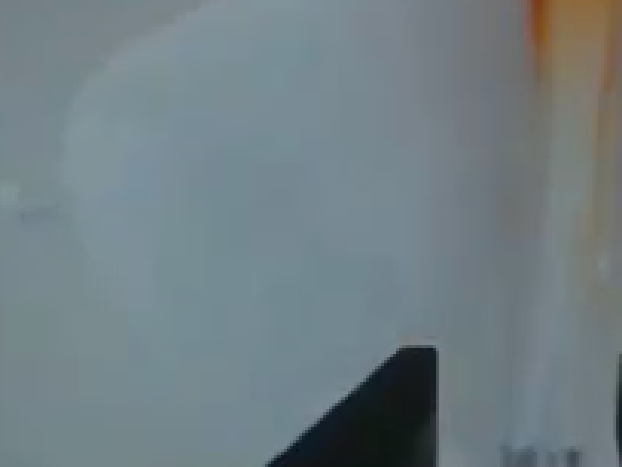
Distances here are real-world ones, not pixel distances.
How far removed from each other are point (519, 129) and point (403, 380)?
88mm

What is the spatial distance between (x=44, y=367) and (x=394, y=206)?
0.222 ft

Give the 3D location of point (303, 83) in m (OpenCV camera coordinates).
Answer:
(-0.001, -0.027, 0.178)

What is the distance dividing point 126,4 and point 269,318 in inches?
2.40

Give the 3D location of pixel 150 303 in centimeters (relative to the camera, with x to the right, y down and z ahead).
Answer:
(-2.8, 1.3, 18.4)

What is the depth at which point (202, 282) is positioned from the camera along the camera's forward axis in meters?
0.18

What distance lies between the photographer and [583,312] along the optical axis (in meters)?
0.14

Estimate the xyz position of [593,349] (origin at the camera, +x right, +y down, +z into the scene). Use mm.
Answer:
(41, 17, 140)

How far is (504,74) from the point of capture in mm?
171

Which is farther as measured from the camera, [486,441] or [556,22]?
[486,441]

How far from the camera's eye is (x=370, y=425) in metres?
0.08

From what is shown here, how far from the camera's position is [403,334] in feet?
0.58

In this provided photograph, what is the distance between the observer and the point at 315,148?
7.00 inches

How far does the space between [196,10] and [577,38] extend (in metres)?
0.08

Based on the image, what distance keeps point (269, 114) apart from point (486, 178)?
0.04 meters

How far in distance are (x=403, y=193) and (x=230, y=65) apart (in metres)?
0.04

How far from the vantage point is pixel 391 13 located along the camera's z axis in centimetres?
17.4

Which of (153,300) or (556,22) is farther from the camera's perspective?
(153,300)

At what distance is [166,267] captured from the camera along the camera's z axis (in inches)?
7.24

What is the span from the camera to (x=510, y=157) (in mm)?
171
